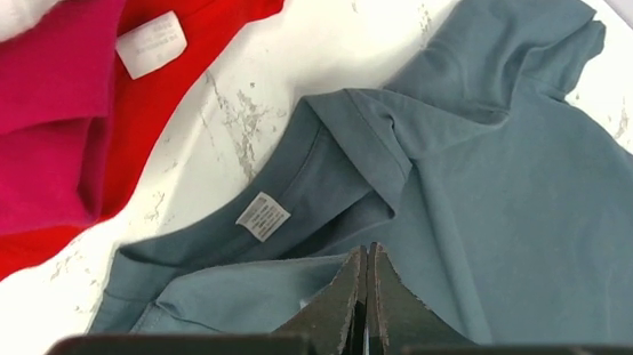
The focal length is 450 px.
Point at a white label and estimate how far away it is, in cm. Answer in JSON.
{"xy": [153, 43], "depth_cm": 17.1}
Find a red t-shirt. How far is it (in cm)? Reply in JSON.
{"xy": [211, 1], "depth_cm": 18.9}
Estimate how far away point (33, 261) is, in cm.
16.7
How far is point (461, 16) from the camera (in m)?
0.329
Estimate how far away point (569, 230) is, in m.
0.424
